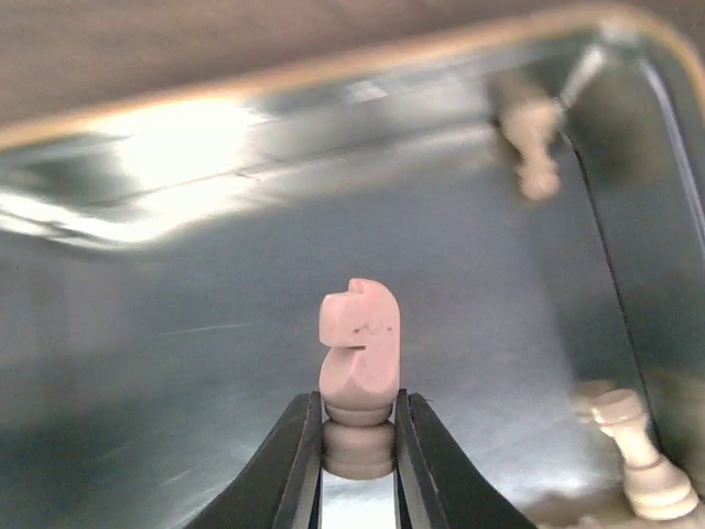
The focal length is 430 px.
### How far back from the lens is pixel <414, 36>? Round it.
16 cm.

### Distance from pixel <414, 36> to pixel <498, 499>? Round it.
15 cm.

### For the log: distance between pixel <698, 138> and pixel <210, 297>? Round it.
14 cm.

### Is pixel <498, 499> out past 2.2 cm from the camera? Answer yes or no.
Yes.

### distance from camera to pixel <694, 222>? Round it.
10 cm.

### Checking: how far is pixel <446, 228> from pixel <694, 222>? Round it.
7 cm.

